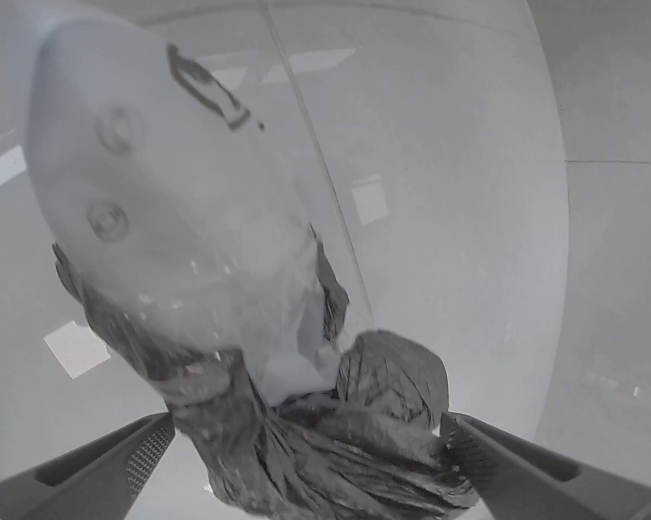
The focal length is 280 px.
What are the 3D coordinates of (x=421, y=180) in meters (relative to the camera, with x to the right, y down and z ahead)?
(0.069, -0.058, 0.196)

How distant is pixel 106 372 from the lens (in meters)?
0.104

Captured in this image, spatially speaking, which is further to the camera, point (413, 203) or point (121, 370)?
point (413, 203)

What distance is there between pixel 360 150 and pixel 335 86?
1.58 inches

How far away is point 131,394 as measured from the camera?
0.111 metres

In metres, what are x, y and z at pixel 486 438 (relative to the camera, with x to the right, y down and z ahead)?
(0.048, 0.050, 0.066)

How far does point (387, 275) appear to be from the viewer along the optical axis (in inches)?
7.45

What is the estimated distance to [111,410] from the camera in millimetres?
105

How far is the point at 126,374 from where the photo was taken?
0.109 metres

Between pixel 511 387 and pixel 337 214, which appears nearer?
pixel 337 214

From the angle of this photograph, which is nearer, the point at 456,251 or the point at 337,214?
the point at 337,214

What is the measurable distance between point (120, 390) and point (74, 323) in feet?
0.132

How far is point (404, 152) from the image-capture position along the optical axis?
0.601 ft

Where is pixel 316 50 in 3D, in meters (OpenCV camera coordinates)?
(-0.004, -0.119, 0.139)

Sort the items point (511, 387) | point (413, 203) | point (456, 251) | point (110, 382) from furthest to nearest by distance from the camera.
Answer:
1. point (511, 387)
2. point (456, 251)
3. point (413, 203)
4. point (110, 382)

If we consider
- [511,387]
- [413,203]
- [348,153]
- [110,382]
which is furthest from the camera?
[511,387]

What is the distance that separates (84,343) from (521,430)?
30.34 inches

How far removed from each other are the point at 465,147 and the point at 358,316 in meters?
0.172

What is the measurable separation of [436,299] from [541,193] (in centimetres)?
26.0

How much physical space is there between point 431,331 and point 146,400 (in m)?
0.215

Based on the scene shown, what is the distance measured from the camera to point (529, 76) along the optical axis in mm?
296

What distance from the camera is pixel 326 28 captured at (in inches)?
5.53

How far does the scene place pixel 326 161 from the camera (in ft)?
0.501
